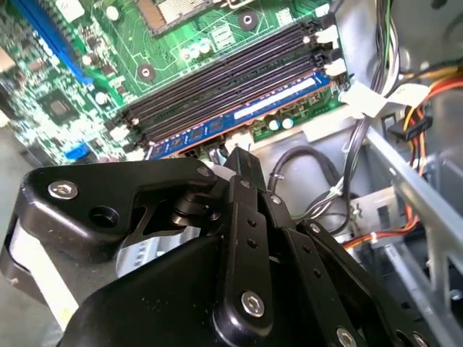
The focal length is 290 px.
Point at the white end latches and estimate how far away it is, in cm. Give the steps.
Pixel: (335, 67)
Edges: (325, 73), (344, 64)
Apparent span = √((344 - 325)² + (73 - 64)²) = 21 px
Actual span ≈ 1.2 cm
Depth = focal length · actual span / apparent span = 290 · 1.2 / 21 = 16.6 cm
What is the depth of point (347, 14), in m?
0.180
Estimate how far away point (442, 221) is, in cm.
12.5
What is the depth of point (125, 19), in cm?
17.5
